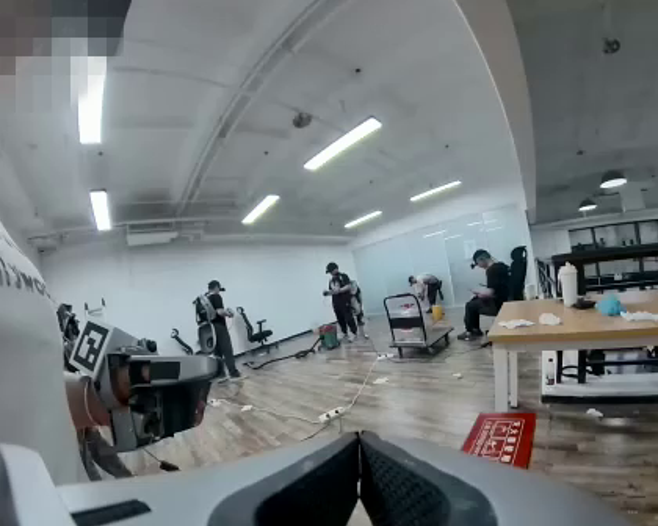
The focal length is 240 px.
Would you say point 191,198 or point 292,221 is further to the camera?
point 292,221

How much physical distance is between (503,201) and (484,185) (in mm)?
593

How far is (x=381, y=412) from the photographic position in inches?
63.47

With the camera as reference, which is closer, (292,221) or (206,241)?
(206,241)

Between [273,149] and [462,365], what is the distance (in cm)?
427.7

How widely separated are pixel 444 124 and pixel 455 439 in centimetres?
472.8

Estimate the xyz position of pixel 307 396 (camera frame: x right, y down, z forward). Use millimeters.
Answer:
(-256, 1394, 2257)

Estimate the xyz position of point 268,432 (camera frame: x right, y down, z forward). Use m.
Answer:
(-0.554, 1.387, 1.664)

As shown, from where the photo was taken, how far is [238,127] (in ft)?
10.876

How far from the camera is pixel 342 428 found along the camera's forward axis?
151.5 centimetres

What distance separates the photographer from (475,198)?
5.304 m

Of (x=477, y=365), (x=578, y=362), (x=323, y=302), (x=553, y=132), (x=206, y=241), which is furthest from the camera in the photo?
(x=323, y=302)

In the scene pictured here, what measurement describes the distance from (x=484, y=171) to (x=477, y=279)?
2601 mm

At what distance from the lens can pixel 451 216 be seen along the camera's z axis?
18.460 ft

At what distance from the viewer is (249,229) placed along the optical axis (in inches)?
224.37

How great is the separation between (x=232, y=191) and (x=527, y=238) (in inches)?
259.84

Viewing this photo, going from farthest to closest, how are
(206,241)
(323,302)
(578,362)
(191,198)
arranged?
(323,302) → (206,241) → (191,198) → (578,362)

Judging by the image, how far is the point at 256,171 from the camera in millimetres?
4560

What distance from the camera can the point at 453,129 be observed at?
396.4 centimetres

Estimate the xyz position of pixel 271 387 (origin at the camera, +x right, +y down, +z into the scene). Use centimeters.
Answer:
(-78.3, 157.3, 279.2)

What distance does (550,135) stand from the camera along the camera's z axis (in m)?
3.035

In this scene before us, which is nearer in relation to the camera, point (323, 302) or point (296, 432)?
point (296, 432)

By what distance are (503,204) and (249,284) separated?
249.08 inches
